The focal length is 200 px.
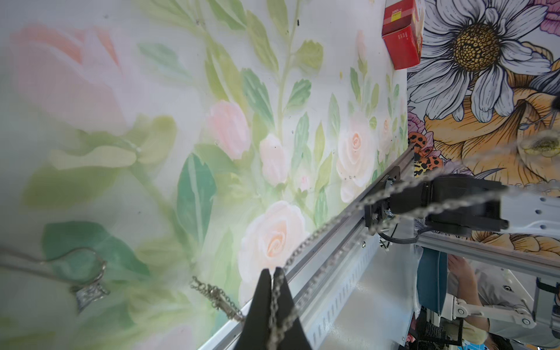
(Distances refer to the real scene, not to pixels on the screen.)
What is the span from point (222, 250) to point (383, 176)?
0.375 meters

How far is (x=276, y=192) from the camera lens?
178 mm

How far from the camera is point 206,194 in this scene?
130 millimetres

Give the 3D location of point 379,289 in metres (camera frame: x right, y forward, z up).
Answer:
(0.217, 0.404, -0.231)

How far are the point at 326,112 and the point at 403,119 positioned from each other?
0.388 meters

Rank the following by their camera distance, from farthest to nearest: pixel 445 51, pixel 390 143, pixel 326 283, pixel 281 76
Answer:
1. pixel 445 51
2. pixel 390 143
3. pixel 326 283
4. pixel 281 76

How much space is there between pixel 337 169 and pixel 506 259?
2.060 ft

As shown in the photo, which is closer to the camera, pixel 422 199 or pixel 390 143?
pixel 422 199

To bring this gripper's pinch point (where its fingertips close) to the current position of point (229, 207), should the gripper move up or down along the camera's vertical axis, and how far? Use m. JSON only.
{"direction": "up", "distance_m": 0.025}

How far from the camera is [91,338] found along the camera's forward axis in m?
0.092

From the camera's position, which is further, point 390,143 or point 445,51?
point 445,51

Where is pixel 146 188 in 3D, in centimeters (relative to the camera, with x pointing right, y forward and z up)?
(-6.8, 10.6, -1.0)

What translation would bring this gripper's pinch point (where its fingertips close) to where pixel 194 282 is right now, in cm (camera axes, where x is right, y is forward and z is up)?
(-5.1, 3.1, -1.8)

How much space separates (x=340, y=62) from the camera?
0.255m

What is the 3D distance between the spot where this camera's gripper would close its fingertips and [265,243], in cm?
7.5

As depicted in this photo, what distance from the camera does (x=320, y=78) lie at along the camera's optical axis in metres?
0.223

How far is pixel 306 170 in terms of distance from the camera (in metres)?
0.209

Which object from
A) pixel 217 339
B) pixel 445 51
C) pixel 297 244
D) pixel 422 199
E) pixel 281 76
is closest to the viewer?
pixel 217 339

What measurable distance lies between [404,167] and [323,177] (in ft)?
1.370

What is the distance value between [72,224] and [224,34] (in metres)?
0.132

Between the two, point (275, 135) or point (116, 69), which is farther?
point (275, 135)

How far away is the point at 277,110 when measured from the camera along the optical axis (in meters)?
0.175

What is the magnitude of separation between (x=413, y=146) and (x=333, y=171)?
515mm

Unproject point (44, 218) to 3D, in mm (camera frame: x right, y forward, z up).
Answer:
(-94, 80, -19)

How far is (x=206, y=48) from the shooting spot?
127 millimetres

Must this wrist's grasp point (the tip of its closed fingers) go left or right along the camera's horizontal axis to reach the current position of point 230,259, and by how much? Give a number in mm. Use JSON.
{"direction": "left", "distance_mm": 32}

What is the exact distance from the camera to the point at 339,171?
0.865 feet
